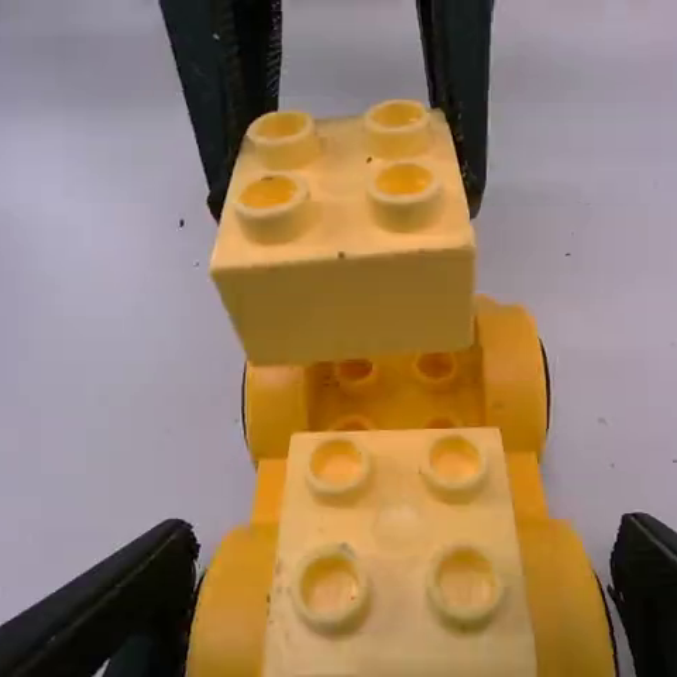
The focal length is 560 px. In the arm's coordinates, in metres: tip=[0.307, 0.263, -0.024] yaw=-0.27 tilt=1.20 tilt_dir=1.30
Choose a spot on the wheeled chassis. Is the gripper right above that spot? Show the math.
Wheeled chassis: pixel (515, 381)
Where the gripper would land: (407, 547)
Offset right in the picture ≈ 0.020 m
Offset up in the picture ≈ 0.025 m
Picture right, in the arm's axes = (cos(yaw), sin(yaw)) = (cos(-0.27), sin(-0.27)) = (0.964, -0.267)
Picture up, in the arm's axes = (-sin(yaw), cos(yaw)) = (0.267, 0.964)
Move = offset right × picture right + offset up × picture up = 0.020 × (0.964, -0.267) + 0.025 × (0.267, 0.964) = (0.026, 0.019) m
New position = tip + move = (0.307, 0.263) + (0.026, 0.019) = (0.333, 0.282) m
Distance to move = √(0.026² + 0.019²) = 0.032 m
Lined up (within 0.02 m)? 0.032 ≥ 0.02, so no
